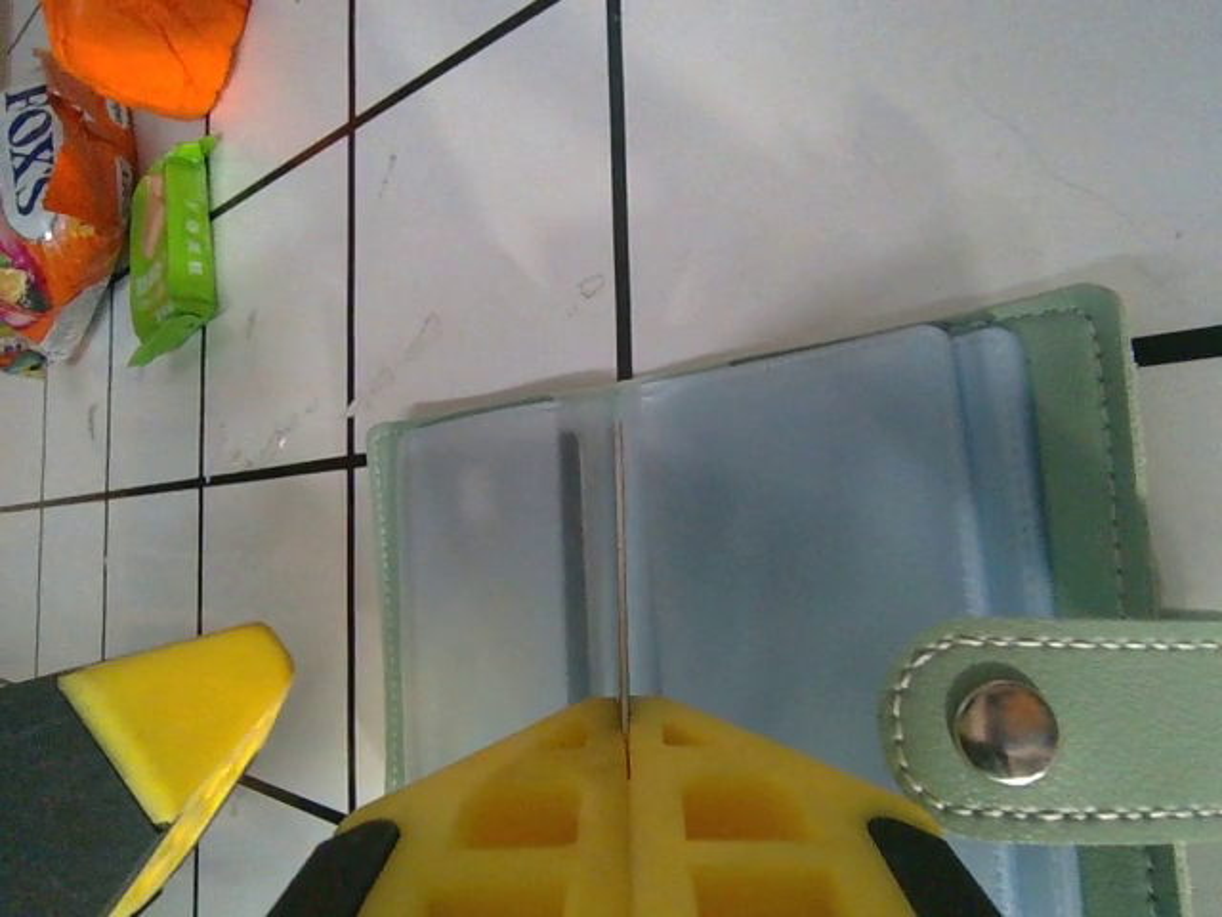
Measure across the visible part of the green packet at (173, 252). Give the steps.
Actual size ≈ 7.2 cm
Endpoints: (173, 149), (173, 348)
Apparent size = 348 − 149 = 199 px
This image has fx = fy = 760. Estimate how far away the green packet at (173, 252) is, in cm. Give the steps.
Distance from the camera = focal length × actual size ÷ apparent size = 760 × 7.2 ÷ 199 = 27.5 cm
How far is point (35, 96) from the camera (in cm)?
31.6
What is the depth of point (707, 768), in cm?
7.2
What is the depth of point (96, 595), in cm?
34.3
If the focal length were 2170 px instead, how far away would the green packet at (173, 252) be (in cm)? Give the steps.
Distance from the camera = focal length × actual size ÷ apparent size = 2170 × 7.2 ÷ 199 = 78.5 cm
